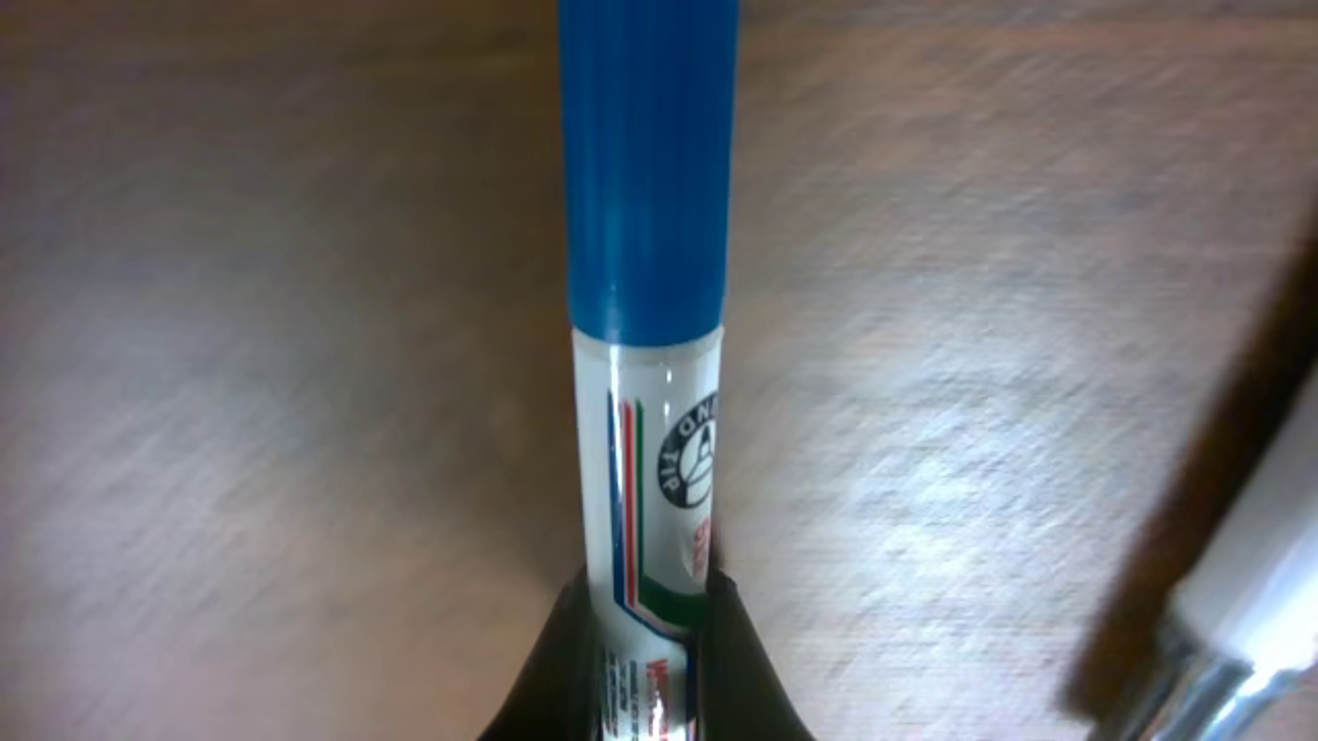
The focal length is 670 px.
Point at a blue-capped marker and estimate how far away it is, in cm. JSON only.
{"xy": [647, 50], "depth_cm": 5.4}
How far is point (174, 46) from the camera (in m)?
0.064
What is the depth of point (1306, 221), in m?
0.070
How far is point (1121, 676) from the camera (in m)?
0.110
